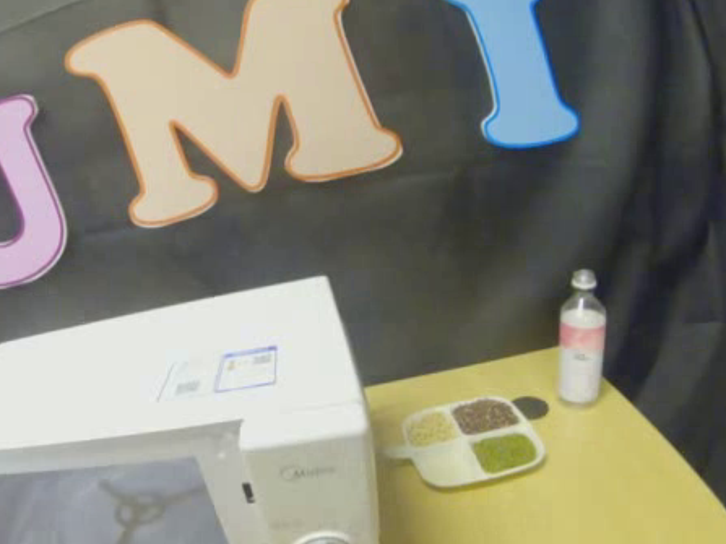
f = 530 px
Distance of pixel column 260, row 291 from camera < 1200 millimeters? True or false?
=> True.
Compare the depth of pixel column 116, row 78 and pixel column 423, row 291. Which is farther?
=> pixel column 423, row 291
Answer this for the image: pixel column 181, row 177 closer to the camera than pixel column 197, row 427? True or false?
=> False.
Please determine how far apart pixel column 145, row 7 and pixel column 197, row 427 are. (in millimetres)
=> 582
In this picture, how far from the camera is pixel column 145, row 7? (in millimetres)
=> 548
What depth would a depth sensor at the camera report for pixel column 388, row 10? (in millimetres)
=> 600
distance from pixel column 388, row 10 to pixel column 116, row 78? (in millimetres)
=> 359
